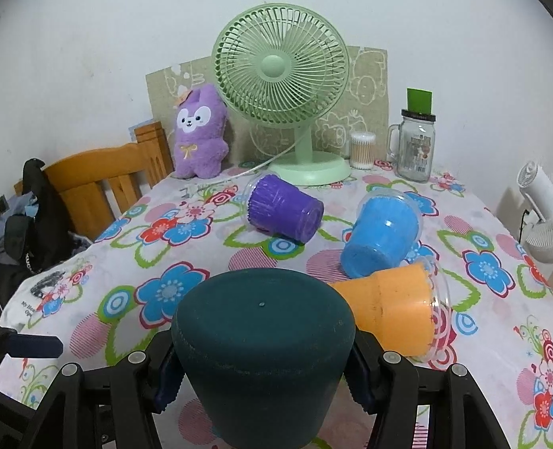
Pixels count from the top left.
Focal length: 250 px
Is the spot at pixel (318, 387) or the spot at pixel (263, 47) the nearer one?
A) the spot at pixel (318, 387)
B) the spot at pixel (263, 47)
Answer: A
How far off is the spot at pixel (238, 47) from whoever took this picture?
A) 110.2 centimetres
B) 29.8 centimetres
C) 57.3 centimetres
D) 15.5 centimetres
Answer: B
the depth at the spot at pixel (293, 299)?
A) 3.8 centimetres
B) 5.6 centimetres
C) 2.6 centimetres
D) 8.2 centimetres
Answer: D
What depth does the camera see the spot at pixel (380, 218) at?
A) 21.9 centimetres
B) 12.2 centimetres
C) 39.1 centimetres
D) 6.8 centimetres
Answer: A
